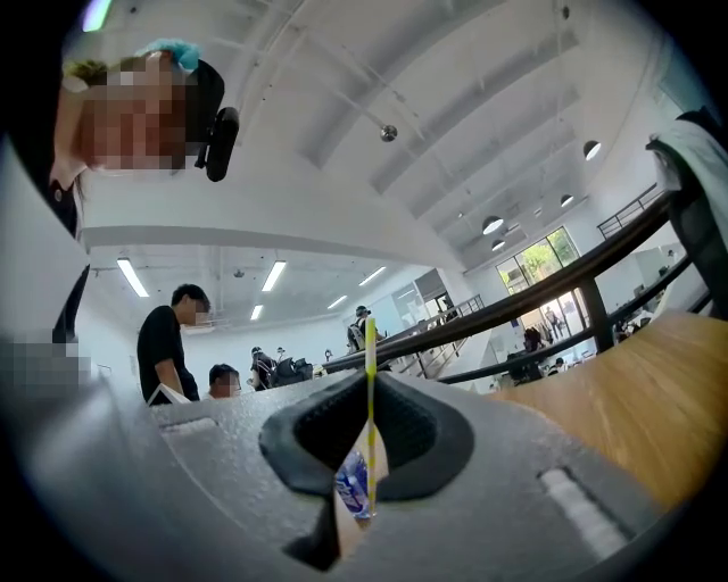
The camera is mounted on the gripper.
Is there a straw in this image? Answer yes or no.
Answer:
yes
I'd like the distance from the camera to pixel (x=324, y=210). Tell me briefly.
Answer:
Pixel (x=324, y=210) sits about 203 centimeters away.
